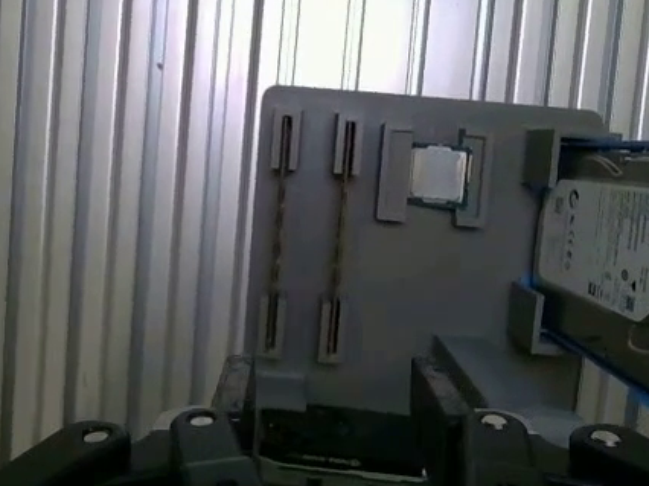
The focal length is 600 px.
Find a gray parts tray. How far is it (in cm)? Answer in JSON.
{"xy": [355, 287], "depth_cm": 36.5}
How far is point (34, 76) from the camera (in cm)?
36.2
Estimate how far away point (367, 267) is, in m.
0.36
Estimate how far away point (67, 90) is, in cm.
36.3
